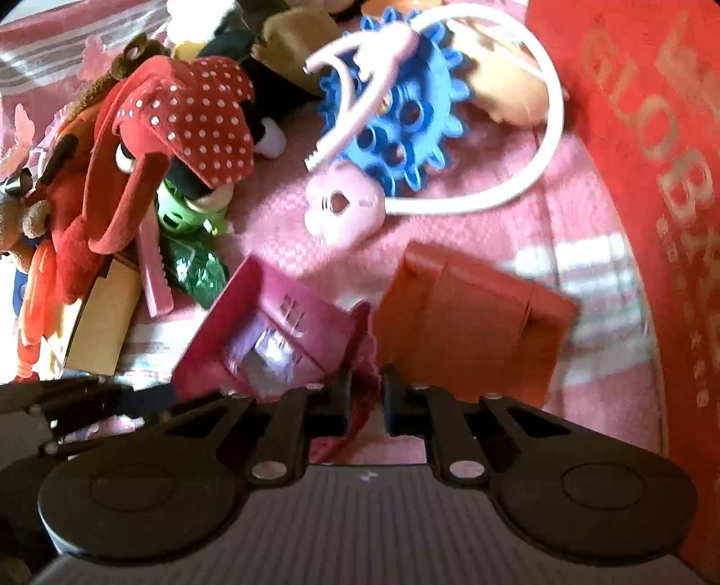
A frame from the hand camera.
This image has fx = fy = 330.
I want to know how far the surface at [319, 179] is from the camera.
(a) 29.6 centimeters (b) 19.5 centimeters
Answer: b
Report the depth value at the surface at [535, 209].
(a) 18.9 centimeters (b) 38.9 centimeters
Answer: a
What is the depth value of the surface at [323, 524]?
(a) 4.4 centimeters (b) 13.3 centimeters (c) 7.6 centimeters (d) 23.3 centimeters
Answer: a
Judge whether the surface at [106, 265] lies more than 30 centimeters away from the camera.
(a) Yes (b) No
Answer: b
